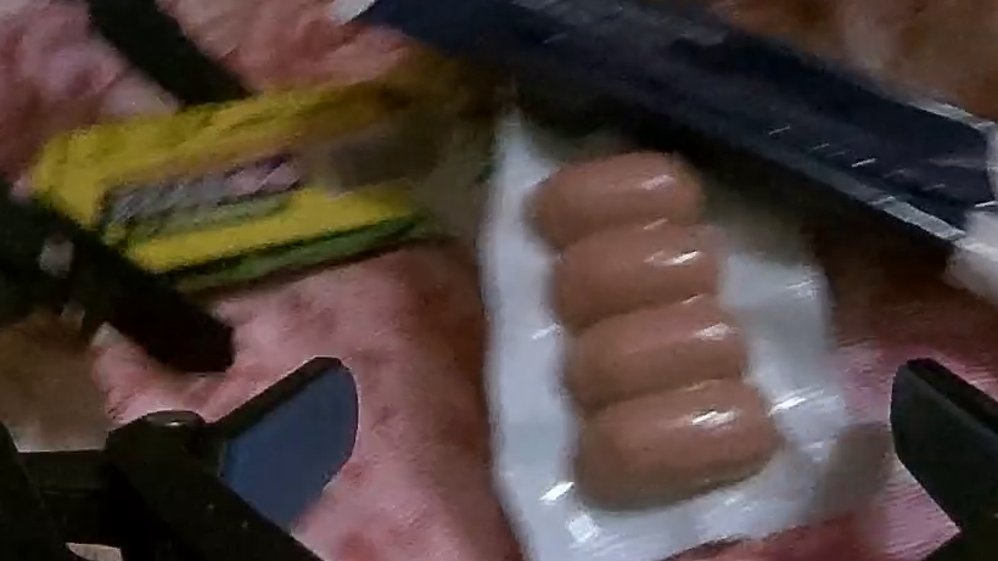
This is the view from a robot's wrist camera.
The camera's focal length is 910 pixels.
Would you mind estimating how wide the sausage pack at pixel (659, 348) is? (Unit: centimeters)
6.4 centimetres
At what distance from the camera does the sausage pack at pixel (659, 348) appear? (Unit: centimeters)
14.6 centimetres
